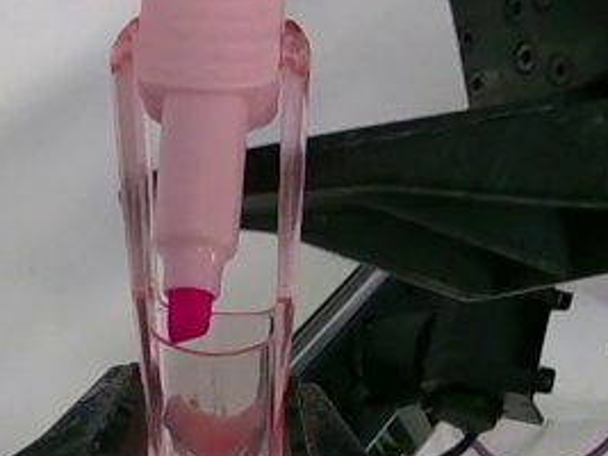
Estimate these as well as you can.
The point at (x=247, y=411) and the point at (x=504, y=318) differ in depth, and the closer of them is the point at (x=247, y=411).
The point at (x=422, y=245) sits 0.175 m from the camera.
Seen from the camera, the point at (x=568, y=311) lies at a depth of 0.489 m.
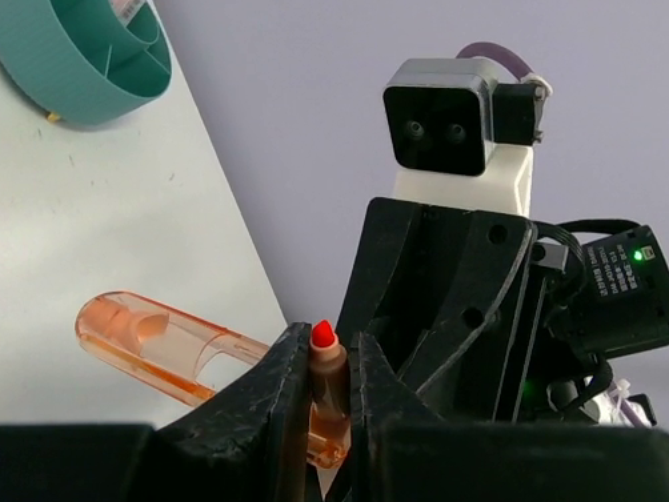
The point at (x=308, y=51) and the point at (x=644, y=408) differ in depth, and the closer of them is the point at (x=644, y=408).
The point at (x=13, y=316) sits 0.431 m from the camera.
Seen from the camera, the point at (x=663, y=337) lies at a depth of 0.250 m.
